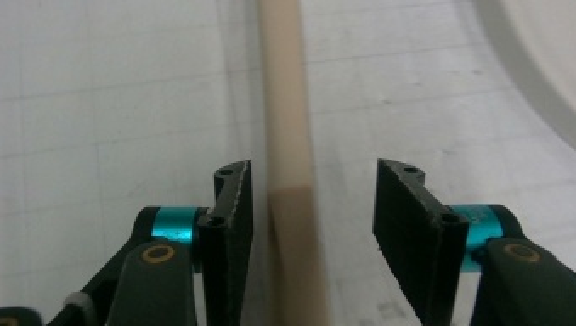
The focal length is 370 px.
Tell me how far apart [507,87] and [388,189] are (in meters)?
0.088

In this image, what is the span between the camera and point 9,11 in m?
0.133

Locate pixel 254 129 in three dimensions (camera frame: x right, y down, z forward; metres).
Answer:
(-0.012, -0.012, 0.130)

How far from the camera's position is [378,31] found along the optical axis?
0.477ft

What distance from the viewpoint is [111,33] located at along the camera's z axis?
0.135 m

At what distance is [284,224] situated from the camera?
0.105m

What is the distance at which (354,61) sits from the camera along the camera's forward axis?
0.141 m

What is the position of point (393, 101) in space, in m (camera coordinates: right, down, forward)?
(0.039, -0.023, 0.138)

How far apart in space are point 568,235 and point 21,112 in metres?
0.195

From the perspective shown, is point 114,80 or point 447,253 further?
point 114,80

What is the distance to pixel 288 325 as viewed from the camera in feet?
0.360

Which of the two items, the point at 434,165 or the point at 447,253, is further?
the point at 434,165

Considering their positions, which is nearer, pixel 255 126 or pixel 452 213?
pixel 452 213

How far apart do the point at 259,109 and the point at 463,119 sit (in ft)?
0.247

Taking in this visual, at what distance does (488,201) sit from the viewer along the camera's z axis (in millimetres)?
132

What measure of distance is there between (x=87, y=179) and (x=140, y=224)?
0.062m

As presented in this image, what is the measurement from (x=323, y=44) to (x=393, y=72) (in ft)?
0.092

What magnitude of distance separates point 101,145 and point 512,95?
15.1 cm

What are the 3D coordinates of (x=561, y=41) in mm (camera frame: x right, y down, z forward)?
(100, -44, 139)

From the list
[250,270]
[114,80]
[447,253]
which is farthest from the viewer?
[114,80]

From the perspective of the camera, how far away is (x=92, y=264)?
0.113m

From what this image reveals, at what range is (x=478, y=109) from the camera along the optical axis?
0.461 ft

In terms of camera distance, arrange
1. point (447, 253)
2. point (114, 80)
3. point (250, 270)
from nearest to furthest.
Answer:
point (447, 253) < point (250, 270) < point (114, 80)
